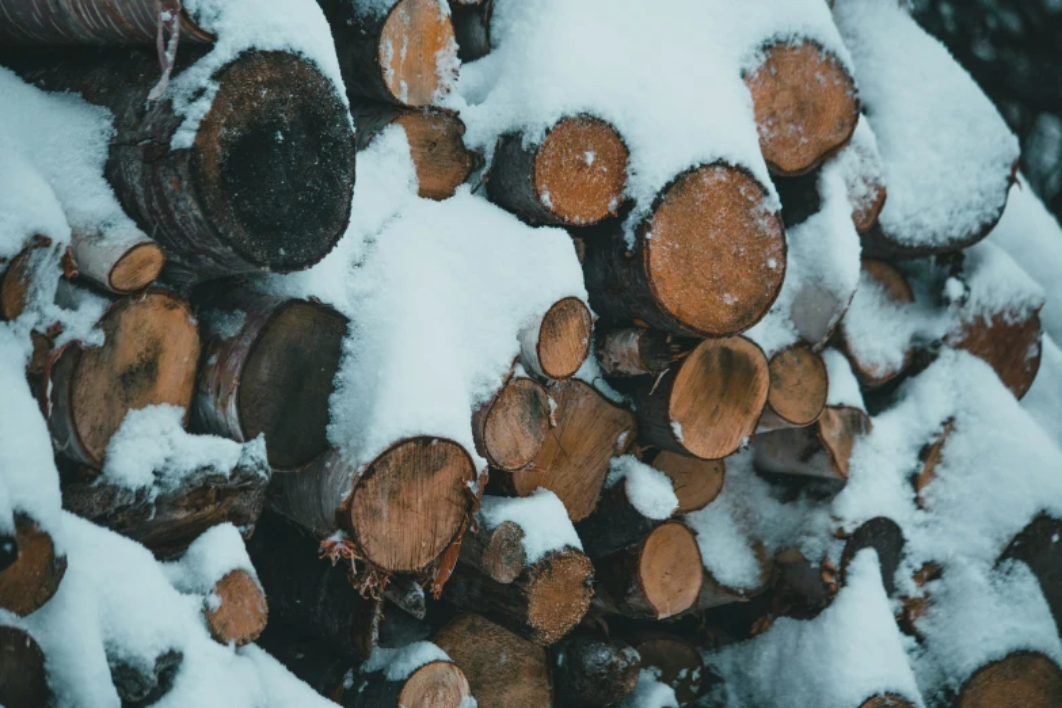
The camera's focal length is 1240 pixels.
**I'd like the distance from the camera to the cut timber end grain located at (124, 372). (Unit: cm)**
118.3

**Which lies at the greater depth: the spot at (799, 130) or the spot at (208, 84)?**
spot at (799, 130)

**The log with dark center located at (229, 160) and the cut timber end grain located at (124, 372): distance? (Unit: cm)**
22.9

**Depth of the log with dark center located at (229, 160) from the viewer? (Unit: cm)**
113.7

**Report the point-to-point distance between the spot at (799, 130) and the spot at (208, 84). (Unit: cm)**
84.7

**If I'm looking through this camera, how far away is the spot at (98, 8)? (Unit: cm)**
115.5

